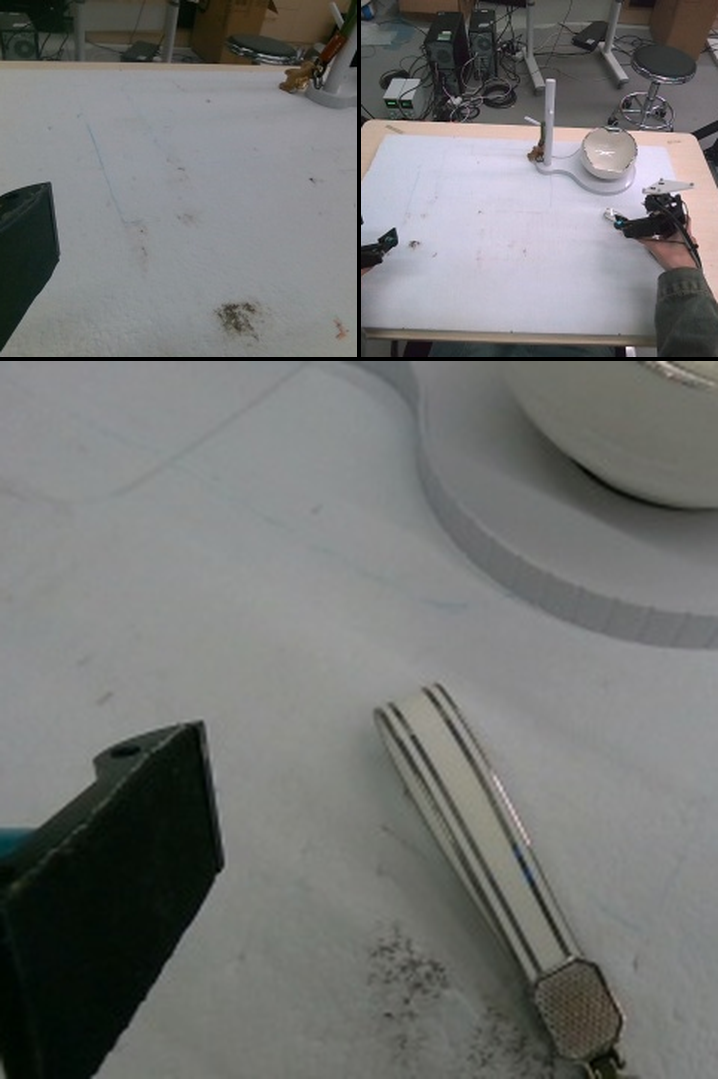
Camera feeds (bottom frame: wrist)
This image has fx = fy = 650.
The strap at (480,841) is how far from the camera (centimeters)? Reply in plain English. Seen from the camera, the strap at (480,841) lies at a depth of 13.9 cm.
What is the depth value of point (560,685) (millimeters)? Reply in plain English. In camera coordinates, point (560,685) has a depth of 175 mm.
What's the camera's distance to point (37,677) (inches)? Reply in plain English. The range from the camera to point (37,677) is 7.5 in.
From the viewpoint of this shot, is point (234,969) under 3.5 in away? No.
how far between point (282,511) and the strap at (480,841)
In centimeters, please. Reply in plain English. Point (282,511) and the strap at (480,841) are 13.2 cm apart.
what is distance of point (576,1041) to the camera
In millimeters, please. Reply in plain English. The camera is separated from point (576,1041) by 124 mm.
